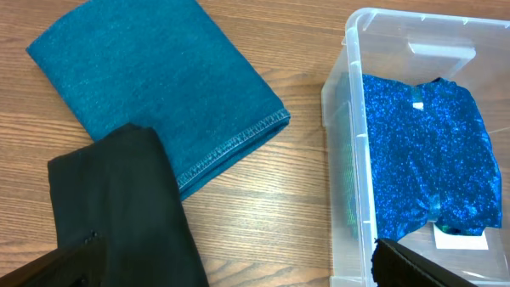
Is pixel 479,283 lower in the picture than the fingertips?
yes

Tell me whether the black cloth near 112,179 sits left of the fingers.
yes

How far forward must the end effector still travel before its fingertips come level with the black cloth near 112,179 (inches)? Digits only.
6.9

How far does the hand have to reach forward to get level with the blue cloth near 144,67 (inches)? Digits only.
11.7

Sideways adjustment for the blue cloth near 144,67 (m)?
0.122 left

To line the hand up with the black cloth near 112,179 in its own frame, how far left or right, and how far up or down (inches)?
5.2 left; 3.3 down

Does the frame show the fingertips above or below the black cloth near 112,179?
below

